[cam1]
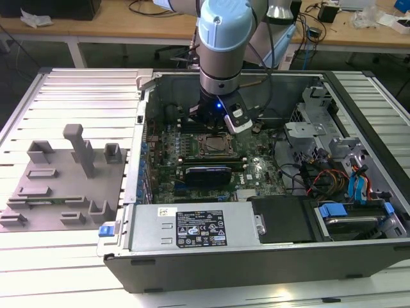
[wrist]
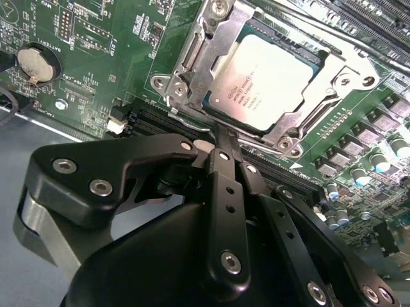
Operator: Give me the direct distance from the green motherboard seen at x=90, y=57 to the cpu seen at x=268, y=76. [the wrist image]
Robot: 0.099 meters
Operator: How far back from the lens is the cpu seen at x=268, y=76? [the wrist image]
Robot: 0.126 meters
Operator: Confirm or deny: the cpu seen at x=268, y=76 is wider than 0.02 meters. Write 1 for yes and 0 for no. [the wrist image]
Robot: 1
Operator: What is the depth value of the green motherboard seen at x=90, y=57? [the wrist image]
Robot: 0.142 meters
